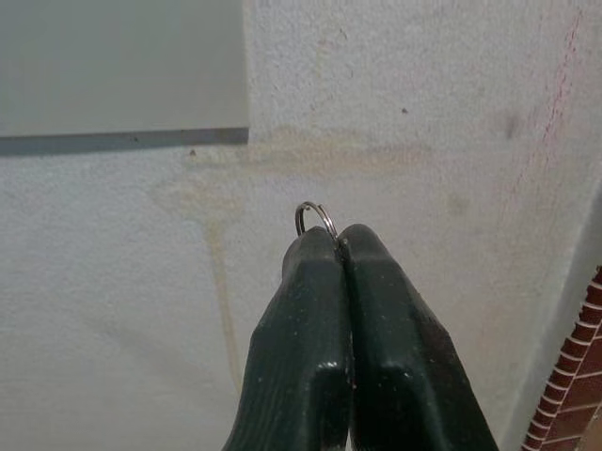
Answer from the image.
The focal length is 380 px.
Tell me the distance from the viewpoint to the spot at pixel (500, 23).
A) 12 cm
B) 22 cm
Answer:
B) 22 cm
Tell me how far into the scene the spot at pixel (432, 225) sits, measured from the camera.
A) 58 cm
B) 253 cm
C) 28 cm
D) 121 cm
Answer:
C) 28 cm
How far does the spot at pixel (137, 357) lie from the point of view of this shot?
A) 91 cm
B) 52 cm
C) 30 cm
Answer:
C) 30 cm
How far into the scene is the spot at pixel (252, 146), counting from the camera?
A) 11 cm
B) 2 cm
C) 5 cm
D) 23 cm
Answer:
D) 23 cm
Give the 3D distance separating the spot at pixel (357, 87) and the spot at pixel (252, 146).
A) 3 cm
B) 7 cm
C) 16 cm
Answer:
B) 7 cm
